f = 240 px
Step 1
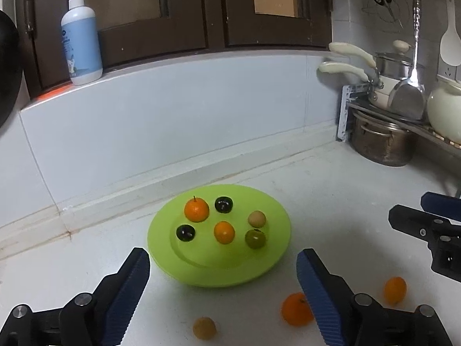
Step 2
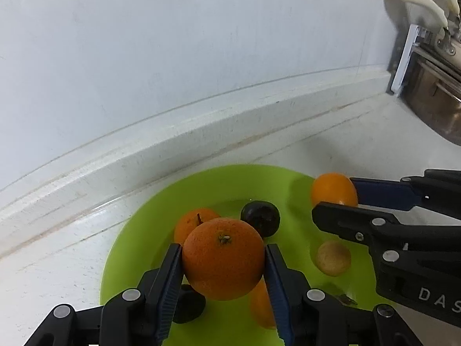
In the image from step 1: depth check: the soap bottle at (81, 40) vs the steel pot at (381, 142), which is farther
When the soap bottle at (81, 40) and the steel pot at (381, 142) are compared by camera distance, the farther is the steel pot.
